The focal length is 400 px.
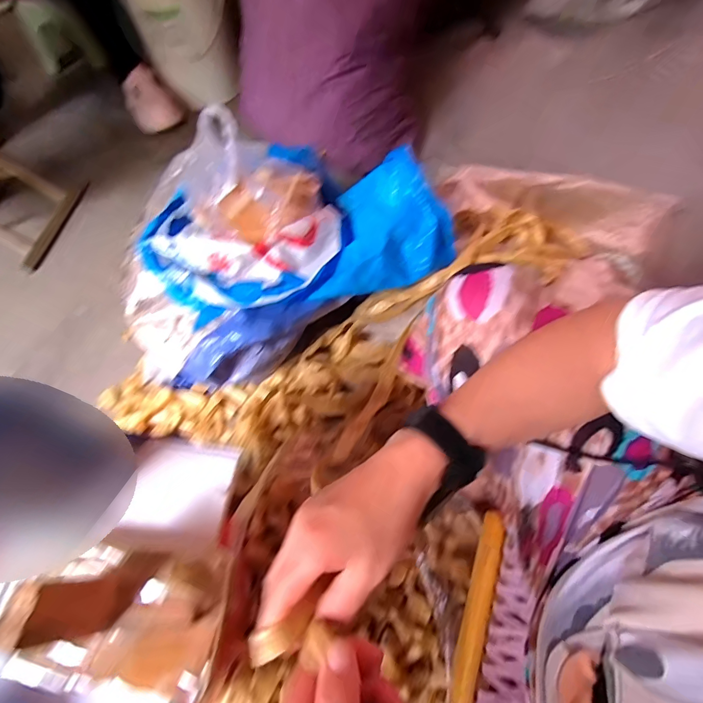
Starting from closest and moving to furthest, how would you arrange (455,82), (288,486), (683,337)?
(683,337) < (288,486) < (455,82)

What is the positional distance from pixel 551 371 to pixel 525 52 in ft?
5.097

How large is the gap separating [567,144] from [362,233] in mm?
1322

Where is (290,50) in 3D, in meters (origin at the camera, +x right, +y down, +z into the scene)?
(-0.154, -0.761, 1.020)

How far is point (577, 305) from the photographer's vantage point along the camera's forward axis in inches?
24.26

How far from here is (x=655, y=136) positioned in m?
1.471

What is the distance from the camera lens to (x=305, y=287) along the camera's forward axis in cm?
61.5

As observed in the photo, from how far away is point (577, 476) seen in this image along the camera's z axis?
0.365 m

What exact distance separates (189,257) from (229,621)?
0.494m

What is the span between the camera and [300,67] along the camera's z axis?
1.050 m

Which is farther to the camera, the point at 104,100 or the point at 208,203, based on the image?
the point at 104,100

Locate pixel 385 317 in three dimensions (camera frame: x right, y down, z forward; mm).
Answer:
(59, -59, 697)

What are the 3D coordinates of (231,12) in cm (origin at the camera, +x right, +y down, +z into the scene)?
(-33.3, -94.2, 112.2)

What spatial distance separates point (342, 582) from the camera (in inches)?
9.74

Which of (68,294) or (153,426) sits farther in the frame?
(68,294)

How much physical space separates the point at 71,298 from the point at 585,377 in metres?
1.093

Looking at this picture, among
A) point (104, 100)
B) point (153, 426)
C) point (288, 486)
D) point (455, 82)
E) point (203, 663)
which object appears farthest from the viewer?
point (455, 82)

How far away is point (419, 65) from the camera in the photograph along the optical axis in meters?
1.434

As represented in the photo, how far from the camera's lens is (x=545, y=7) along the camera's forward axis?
145.1cm

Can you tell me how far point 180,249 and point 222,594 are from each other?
0.494 metres

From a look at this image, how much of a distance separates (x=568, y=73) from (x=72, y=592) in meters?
1.837

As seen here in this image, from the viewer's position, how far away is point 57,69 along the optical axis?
53.03 inches

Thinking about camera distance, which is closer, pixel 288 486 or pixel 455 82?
pixel 288 486
